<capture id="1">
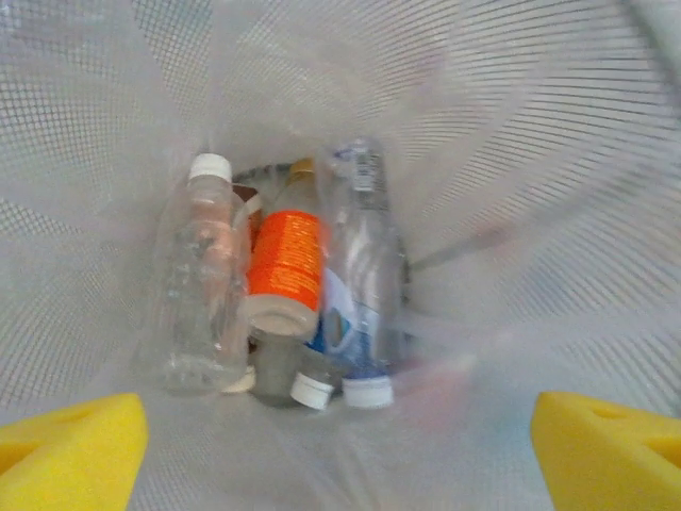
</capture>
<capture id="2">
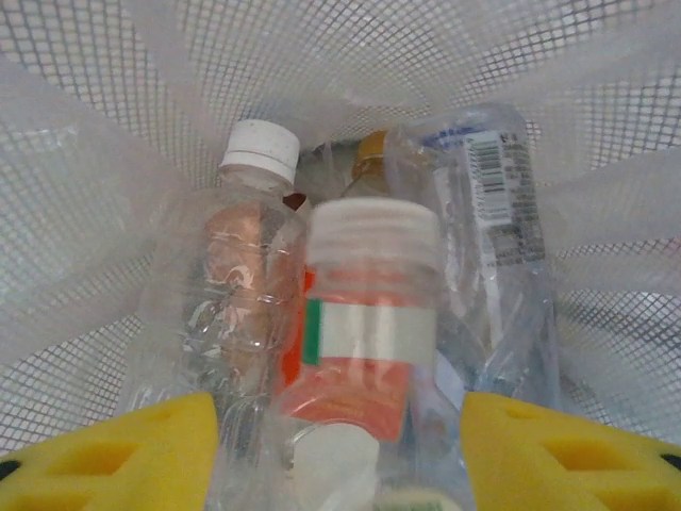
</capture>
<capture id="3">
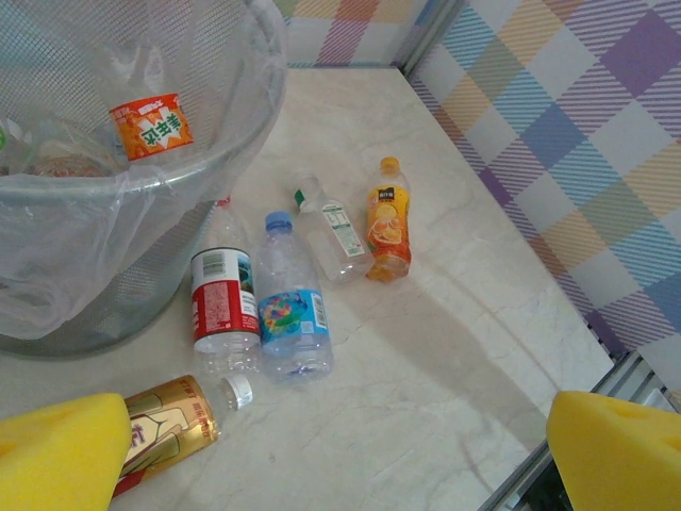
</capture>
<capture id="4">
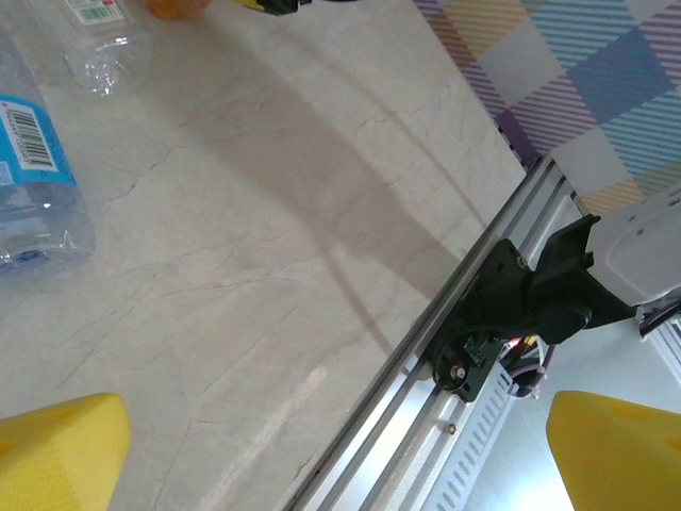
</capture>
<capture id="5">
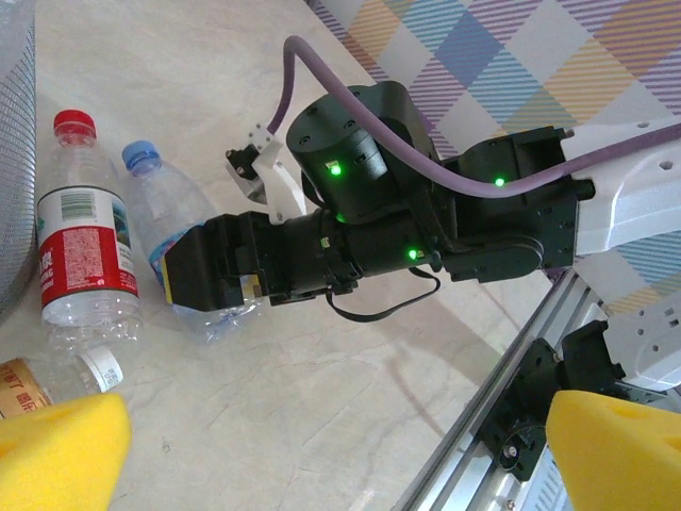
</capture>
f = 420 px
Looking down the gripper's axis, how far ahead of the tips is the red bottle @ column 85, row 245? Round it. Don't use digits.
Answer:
twenty centimetres
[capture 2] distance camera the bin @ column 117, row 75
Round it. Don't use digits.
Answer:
eleven centimetres
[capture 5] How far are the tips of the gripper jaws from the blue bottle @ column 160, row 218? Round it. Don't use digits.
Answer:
thirty-two centimetres
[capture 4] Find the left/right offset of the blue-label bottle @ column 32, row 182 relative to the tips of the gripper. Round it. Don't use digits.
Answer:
left fifteen centimetres
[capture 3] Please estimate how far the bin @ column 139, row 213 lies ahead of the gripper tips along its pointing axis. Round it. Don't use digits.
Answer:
eleven centimetres
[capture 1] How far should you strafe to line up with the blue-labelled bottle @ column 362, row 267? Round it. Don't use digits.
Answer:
right two centimetres
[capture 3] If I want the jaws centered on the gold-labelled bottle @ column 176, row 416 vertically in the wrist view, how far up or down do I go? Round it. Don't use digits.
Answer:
down eighteen centimetres
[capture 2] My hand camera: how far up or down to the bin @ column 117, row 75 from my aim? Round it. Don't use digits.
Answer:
up seven centimetres
